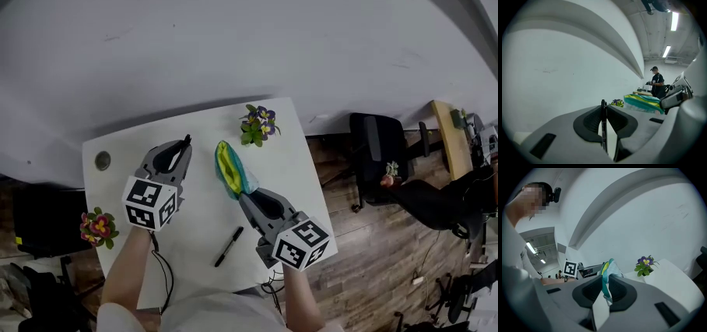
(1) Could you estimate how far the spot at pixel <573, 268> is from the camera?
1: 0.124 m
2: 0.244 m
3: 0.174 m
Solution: 3
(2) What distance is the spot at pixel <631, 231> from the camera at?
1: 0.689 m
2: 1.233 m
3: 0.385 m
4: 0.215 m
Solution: 3
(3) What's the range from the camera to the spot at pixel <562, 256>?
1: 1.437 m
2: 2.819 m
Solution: 1
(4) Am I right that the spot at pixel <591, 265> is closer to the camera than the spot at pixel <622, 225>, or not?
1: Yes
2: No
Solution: 2
